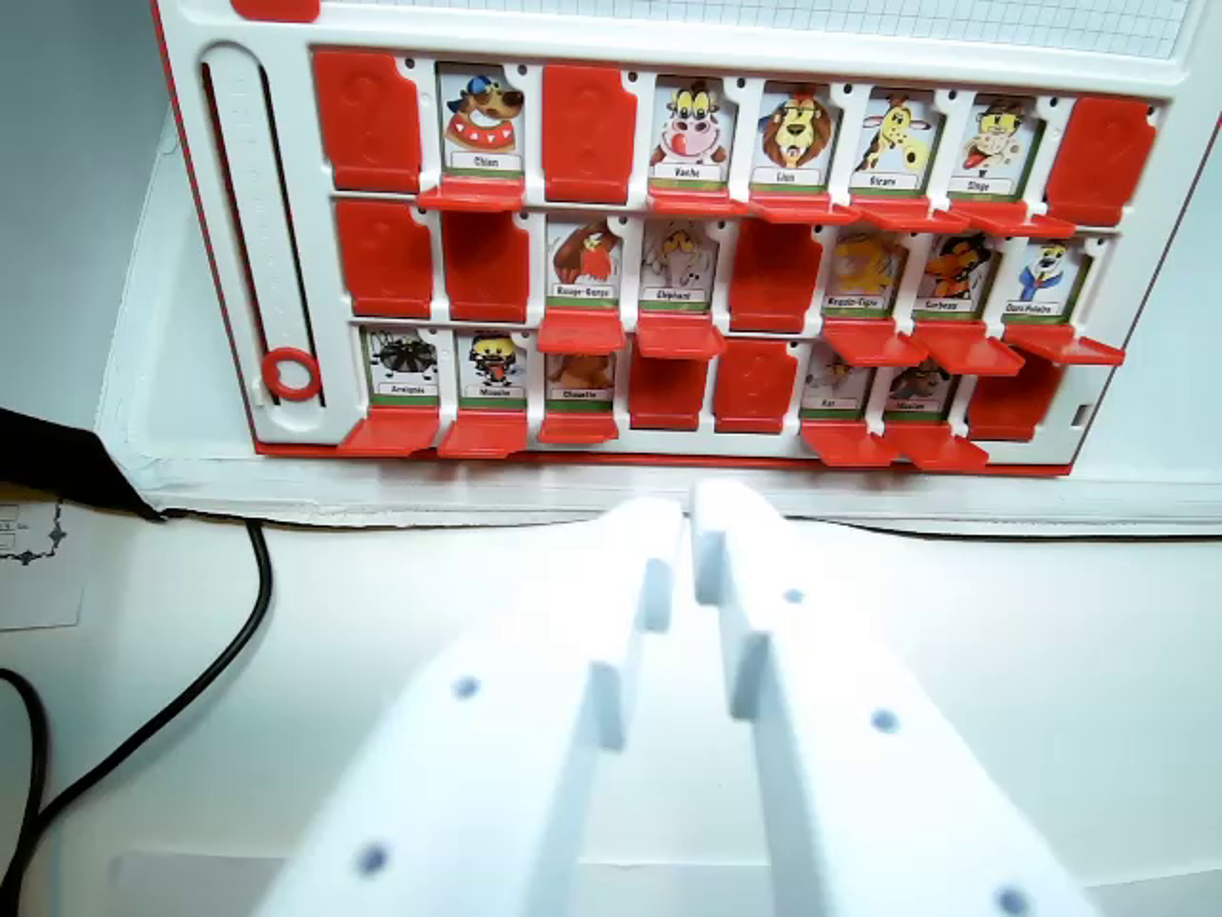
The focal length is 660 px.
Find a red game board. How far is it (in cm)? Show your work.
Location: (669, 249)
Edge pixels: (205, 226), (1148, 248)
Span in pixels = √((1148 − 205)² + (248 − 226)²) = 943 px
Physical span ≈ 30.7 cm
Depth = focal length × physical span ÷ span in pixels = 660 × 30.7 ÷ 943 = 21.5 cm
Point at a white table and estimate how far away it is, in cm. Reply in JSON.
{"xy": [1068, 633], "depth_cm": 26.1}
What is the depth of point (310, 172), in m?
0.201
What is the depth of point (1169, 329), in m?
0.300
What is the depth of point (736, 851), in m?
0.229
